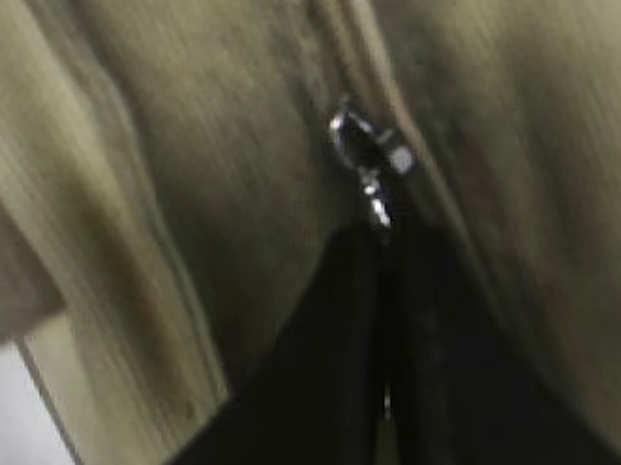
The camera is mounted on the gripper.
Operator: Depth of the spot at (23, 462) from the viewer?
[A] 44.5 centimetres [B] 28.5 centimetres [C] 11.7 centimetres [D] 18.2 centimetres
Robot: B
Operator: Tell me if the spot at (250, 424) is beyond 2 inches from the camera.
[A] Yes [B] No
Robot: A
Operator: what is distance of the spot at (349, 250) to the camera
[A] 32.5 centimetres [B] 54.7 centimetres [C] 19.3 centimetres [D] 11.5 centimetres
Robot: D
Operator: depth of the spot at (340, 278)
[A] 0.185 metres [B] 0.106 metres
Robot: B
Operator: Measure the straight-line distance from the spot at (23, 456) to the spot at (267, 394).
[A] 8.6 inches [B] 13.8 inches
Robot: A
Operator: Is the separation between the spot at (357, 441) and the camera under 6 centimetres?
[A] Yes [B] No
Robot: B
